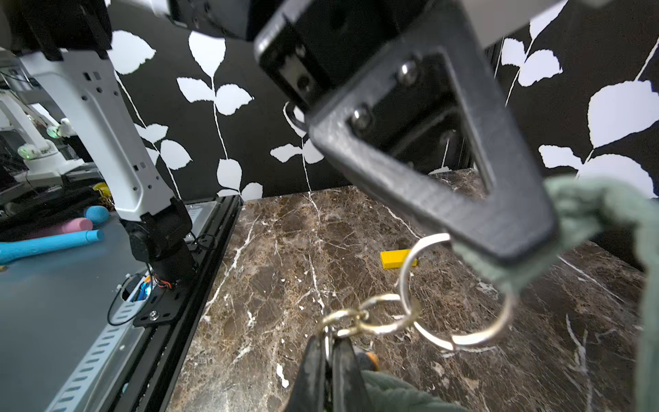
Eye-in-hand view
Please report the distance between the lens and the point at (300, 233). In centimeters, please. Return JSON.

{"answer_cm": 51.9}

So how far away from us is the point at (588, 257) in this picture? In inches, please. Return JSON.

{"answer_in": 15.4}

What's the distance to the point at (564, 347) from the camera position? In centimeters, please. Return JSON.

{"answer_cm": 28.5}

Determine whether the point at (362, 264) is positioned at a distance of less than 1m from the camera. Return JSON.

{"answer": true}

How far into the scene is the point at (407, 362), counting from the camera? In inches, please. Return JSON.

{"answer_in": 11.3}

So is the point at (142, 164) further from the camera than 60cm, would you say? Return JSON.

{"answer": false}

